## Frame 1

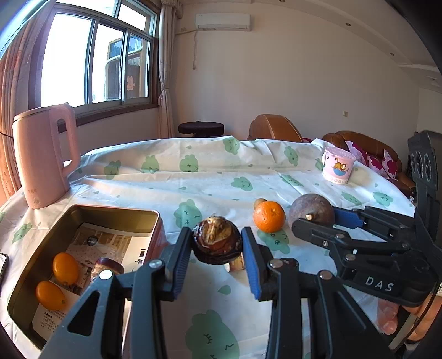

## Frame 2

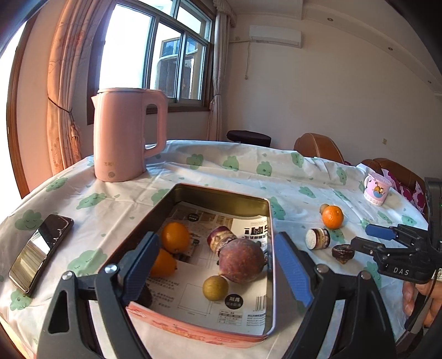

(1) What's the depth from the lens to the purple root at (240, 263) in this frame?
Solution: 0.145 m
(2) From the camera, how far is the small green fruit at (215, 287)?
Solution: 0.139 m
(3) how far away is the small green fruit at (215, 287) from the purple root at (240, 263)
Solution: 0.033 m
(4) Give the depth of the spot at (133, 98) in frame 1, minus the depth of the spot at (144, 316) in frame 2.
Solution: 1.497 m
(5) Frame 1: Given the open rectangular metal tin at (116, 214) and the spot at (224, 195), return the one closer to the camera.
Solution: The open rectangular metal tin at (116, 214)
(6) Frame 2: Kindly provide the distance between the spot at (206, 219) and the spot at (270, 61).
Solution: 2.707 m
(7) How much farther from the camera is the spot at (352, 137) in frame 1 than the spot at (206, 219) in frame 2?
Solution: 1.628 m
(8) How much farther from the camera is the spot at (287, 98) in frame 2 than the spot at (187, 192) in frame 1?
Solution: 1.786 m
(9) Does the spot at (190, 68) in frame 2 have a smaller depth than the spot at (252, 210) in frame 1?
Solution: No
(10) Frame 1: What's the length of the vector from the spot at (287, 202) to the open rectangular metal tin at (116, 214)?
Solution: 0.283 m
